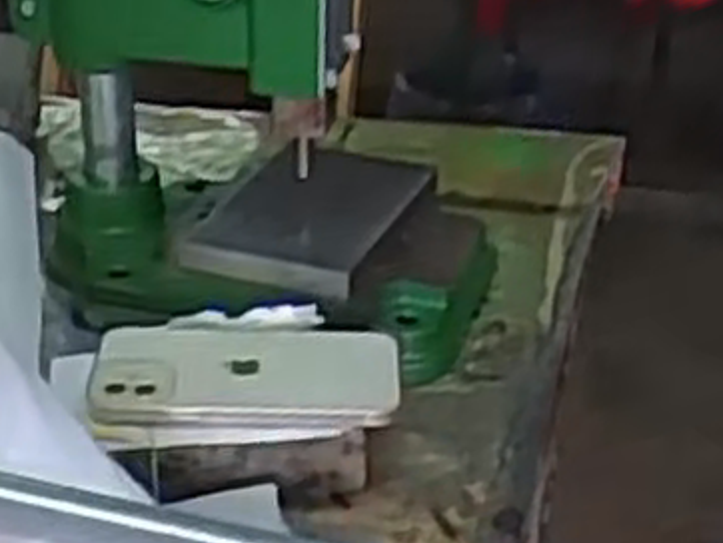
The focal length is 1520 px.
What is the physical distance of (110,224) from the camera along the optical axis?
0.88 m

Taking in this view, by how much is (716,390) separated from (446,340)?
1015 millimetres

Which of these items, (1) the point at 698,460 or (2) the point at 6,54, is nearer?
(2) the point at 6,54

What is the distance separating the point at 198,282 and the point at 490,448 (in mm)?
184

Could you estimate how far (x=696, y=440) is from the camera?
1.72 metres

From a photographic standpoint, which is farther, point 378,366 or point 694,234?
point 694,234

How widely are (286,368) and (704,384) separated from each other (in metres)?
1.14

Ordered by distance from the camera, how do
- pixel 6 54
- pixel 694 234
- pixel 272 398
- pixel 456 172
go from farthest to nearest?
pixel 694 234, pixel 6 54, pixel 456 172, pixel 272 398

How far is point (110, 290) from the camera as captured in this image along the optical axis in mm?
838

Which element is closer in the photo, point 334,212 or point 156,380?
point 156,380

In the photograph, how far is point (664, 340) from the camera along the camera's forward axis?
180.9cm

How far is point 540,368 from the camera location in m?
0.80

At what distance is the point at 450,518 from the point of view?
2.305 ft

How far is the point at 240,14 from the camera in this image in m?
0.81

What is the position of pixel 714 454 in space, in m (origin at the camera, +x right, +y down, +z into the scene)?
(0.393, 0.205, 1.723)

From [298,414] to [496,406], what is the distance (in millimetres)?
130

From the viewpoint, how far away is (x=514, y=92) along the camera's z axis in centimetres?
218.8

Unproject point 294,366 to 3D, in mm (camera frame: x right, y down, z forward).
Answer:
(-32, 45, 725)

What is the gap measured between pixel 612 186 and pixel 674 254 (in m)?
1.00

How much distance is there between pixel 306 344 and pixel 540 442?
124mm

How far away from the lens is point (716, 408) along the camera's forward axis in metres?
1.75

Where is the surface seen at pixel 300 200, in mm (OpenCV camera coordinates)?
(-34, -39, 853)

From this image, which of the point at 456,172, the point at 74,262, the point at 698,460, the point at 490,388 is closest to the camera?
the point at 490,388
